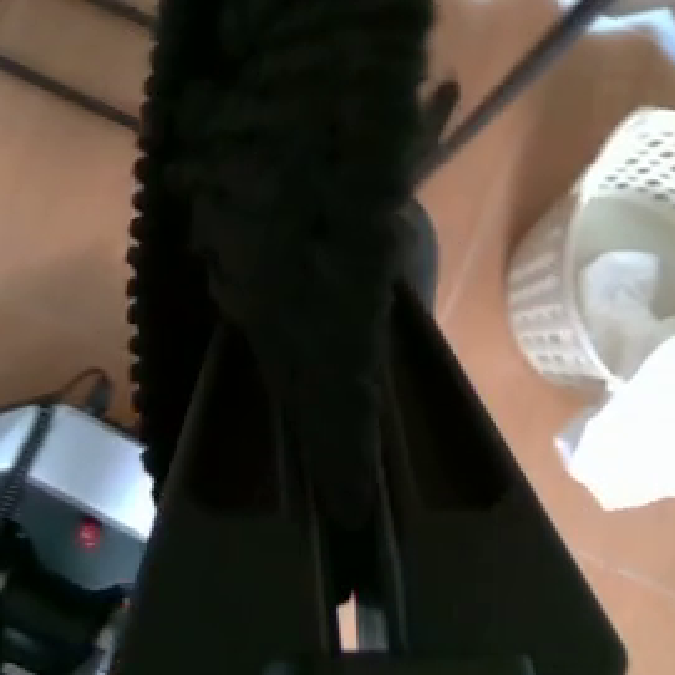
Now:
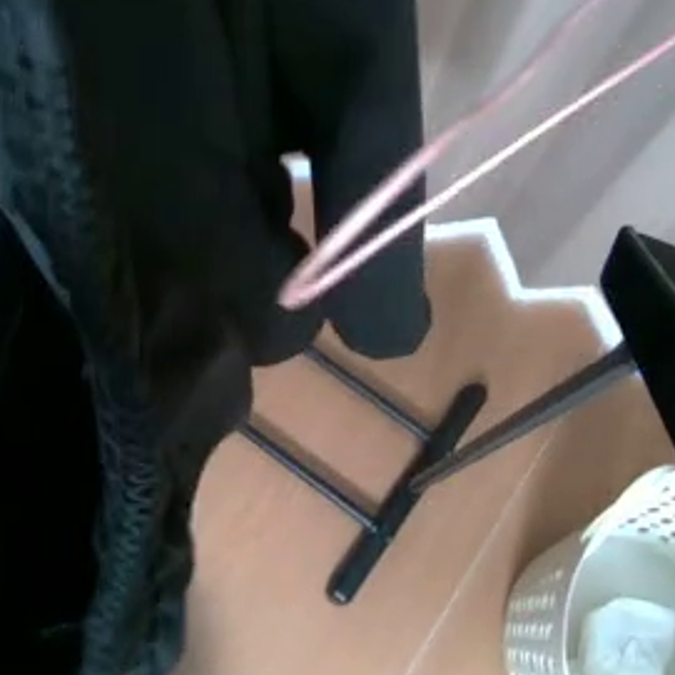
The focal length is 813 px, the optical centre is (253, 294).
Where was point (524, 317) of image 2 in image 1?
[488, 7]
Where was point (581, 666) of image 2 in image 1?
[583, 312]
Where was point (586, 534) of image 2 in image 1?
[573, 193]
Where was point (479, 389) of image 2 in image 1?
[454, 86]
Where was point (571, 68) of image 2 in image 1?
out of view
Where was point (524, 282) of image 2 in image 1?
out of view
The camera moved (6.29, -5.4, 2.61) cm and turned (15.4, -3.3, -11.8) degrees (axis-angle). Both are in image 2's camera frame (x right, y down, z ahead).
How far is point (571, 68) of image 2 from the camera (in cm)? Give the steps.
Match in image 1: out of view, so can't triangulate
Estimated depth ≈ 98.6 cm
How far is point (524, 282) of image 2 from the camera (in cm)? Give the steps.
Match in image 1: out of view, so can't triangulate
Estimated depth ≈ 135.8 cm
